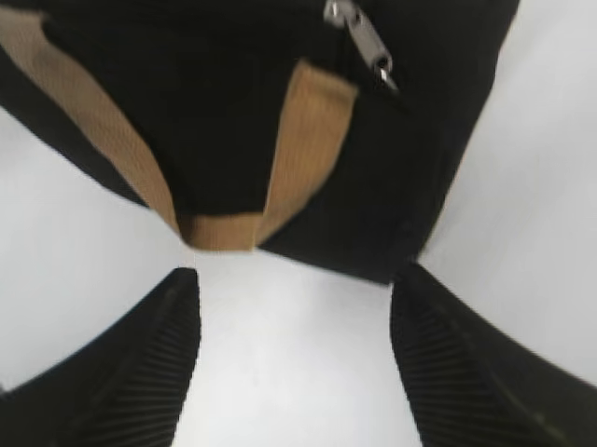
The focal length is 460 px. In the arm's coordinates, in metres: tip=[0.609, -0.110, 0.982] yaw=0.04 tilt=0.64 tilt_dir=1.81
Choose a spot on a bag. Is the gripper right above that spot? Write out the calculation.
Bag: at (410, 140)
Spot straight below the gripper: (329, 299)
Offset right in the image ≈ 0.050 m
Offset up in the image ≈ 0.088 m
Image right, in the arm's axes = (cos(yaw), sin(yaw)) = (cos(0.04), sin(0.04)) = (0.999, 0.040)
Image up, in the arm's axes = (-sin(yaw), cos(yaw)) = (-0.040, 0.999)
Move = offset right × image right + offset up × image up = 0.050 × (0.999, 0.040) + 0.088 × (-0.040, 0.999) = (0.046, 0.090) m
New position = tip + move = (0.609, -0.110) + (0.046, 0.090) = (0.655, -0.020) m
Length of the move = √(0.046² + 0.090²) = 0.101 m
Lined up (within 0.02 m)? 0.101 ≥ 0.02, so no
